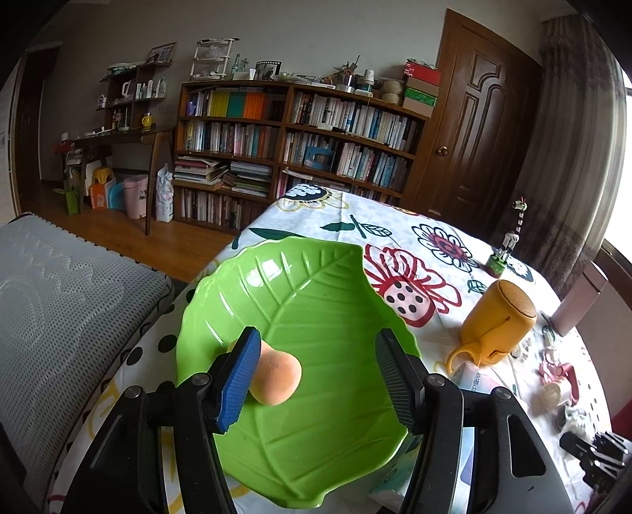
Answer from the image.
Camera-to-surface at (455, 329) range? (Unit: m) Answer: roughly 0.251 meters
Does the surface at (514, 314) sit beyond the 0.3 meters mark from the camera? Reply YES or NO. Answer: NO
Tell me the distance between the camera and the surface at (376, 310). (Unit: m) Answer: roughly 0.224 meters
I want to know how far the surface at (248, 198) is from the camera. (Unit: m) Answer: roughly 1.499 meters
Check the photo: how much farther is the surface at (164, 248) than the surface at (493, 319)? (Unit: m) Answer: roughly 1.193 meters
How far is the surface at (197, 75) from me, looking through this camera? (Unit: m) Answer: roughly 1.093 meters
